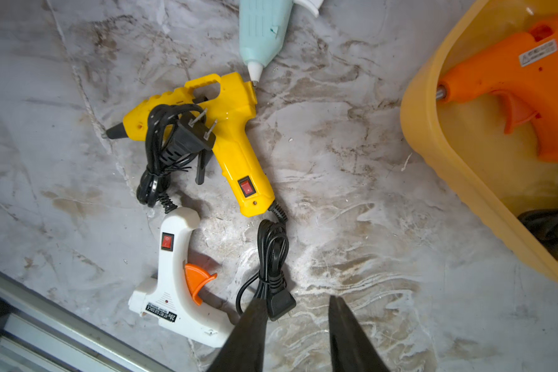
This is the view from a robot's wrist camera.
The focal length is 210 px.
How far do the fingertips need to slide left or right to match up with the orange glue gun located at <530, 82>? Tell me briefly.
Estimate: 7.1 in right.

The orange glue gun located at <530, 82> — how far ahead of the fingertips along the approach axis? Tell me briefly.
About 4.8 in along the axis.

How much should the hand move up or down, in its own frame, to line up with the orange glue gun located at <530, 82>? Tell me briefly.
Should be 3.2 in up.

